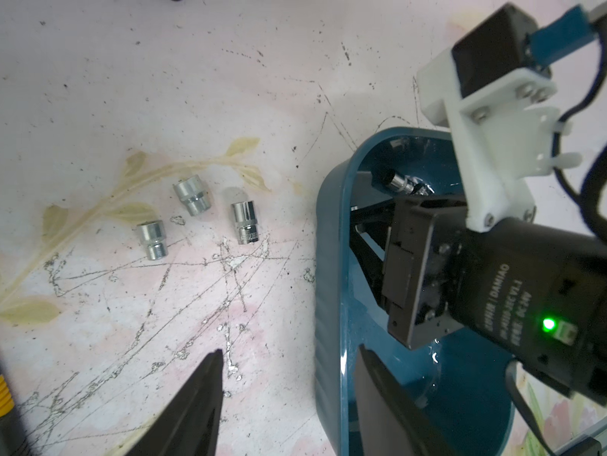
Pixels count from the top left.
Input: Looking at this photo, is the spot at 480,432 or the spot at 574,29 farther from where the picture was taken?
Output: The more distant is the spot at 480,432.
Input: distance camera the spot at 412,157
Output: The spot at 412,157 sits about 224 millimeters away.
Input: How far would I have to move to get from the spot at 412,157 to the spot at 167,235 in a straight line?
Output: About 205 millimeters, straight-line.
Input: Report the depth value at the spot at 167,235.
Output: About 176 millimeters.
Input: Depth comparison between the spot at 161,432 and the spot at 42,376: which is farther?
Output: The spot at 42,376 is the more distant one.
